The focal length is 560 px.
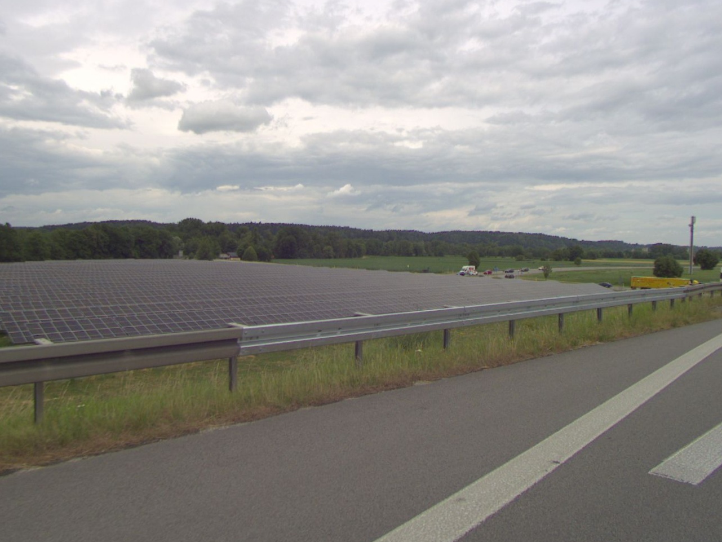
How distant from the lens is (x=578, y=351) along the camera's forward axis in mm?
9297

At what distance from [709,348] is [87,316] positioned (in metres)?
61.3

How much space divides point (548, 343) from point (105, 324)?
51290mm

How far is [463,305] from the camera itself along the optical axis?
850 centimetres

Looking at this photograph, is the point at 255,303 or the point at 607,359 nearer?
the point at 607,359

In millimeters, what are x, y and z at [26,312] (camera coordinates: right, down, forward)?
(-35366, 4209, 56143)

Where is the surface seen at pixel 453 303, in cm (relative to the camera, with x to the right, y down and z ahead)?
(141, 48, 894)

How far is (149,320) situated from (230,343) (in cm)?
880

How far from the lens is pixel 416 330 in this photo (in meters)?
7.82

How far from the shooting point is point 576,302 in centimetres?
1155

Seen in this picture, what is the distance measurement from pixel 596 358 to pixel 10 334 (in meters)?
57.2

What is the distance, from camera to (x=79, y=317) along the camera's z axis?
58315 millimetres

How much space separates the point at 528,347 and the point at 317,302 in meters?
65.5

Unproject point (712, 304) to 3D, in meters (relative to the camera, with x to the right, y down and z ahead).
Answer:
(11.58, 1.07, 19.84)

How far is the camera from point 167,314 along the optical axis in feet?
191

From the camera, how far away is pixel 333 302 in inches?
3001

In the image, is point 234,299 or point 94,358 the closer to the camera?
point 94,358

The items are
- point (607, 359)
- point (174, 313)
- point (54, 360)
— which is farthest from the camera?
point (174, 313)

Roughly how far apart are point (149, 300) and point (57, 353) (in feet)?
116

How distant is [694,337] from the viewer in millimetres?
11346

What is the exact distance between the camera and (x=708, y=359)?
8.91 meters

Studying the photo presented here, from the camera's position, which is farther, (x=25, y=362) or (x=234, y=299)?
(x=234, y=299)

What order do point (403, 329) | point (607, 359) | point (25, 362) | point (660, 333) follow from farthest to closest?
point (25, 362) → point (660, 333) → point (607, 359) → point (403, 329)
